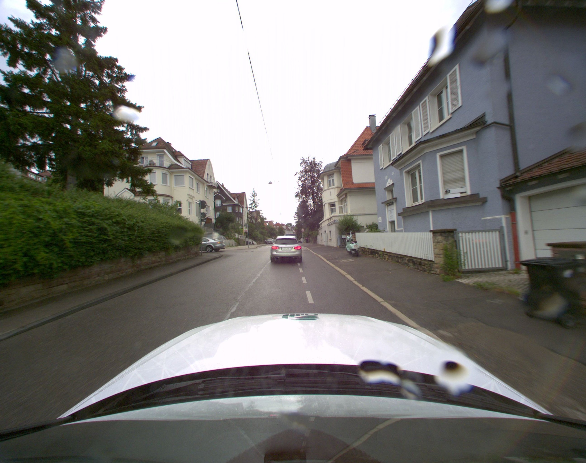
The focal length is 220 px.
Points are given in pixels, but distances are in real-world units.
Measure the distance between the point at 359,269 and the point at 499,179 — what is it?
5.10 meters

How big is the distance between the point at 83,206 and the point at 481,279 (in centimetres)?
1093

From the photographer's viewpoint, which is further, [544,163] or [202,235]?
[202,235]

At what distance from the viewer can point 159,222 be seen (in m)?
9.73

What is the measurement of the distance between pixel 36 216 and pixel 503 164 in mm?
12510

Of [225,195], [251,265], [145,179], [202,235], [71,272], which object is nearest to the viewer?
[71,272]

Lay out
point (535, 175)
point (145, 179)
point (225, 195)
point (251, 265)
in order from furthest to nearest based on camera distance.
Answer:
point (225, 195) → point (145, 179) → point (251, 265) → point (535, 175)

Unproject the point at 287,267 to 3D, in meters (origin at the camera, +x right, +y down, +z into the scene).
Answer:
(-0.50, 1.89, 11.30)

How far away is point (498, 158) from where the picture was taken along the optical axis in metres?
6.61

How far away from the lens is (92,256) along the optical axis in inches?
259

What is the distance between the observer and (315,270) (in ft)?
30.0

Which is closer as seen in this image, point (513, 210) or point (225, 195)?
point (513, 210)

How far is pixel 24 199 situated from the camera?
238 inches

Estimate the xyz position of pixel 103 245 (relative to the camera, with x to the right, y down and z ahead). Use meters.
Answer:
(-6.05, 0.46, 6.87)

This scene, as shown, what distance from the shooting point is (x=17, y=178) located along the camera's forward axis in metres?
6.63

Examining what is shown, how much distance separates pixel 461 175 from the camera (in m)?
7.73

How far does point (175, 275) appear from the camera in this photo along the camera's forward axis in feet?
28.5

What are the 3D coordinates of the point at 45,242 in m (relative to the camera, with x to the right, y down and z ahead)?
(-5.94, 0.29, 5.17)

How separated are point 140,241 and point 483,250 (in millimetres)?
11970

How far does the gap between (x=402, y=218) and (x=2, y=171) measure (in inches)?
559

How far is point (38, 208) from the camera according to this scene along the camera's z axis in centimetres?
526

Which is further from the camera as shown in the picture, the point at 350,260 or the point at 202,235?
the point at 202,235

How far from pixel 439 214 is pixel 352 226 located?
1207cm
